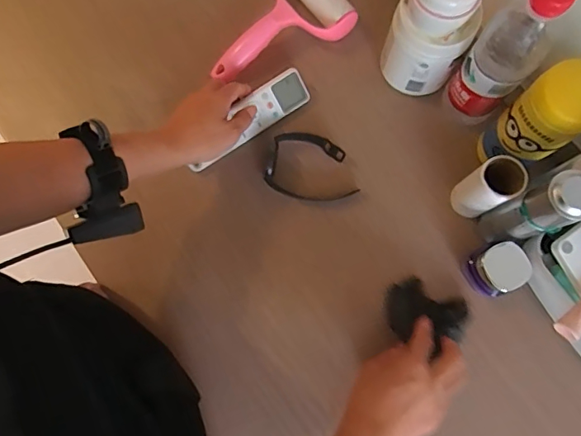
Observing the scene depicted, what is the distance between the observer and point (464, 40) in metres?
0.491

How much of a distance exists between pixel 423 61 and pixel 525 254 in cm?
23.3

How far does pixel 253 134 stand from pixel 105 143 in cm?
19.8

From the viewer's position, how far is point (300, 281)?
1.798 feet

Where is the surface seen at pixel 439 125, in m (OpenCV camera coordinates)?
(0.187, -0.115, 0.594)

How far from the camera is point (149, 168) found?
1.496ft

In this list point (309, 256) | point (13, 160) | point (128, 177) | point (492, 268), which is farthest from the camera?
point (309, 256)

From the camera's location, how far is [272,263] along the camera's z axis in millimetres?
552

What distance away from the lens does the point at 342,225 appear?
557mm

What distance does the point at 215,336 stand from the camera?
1.769ft

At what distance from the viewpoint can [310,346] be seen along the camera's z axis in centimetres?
54.0

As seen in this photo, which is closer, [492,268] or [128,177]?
[128,177]

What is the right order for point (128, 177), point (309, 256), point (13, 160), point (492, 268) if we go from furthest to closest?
1. point (309, 256)
2. point (492, 268)
3. point (128, 177)
4. point (13, 160)

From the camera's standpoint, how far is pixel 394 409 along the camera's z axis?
43.5 centimetres

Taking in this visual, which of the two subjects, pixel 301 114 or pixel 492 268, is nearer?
pixel 492 268

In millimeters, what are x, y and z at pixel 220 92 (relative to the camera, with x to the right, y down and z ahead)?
(-76, -136, 508)

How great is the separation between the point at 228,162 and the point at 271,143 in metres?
0.056

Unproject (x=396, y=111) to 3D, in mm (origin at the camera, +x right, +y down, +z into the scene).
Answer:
(134, -135, 598)

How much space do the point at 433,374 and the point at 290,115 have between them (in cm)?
33.3

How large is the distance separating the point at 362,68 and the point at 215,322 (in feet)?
1.208

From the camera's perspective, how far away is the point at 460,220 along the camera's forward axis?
568 mm

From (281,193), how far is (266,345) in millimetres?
177
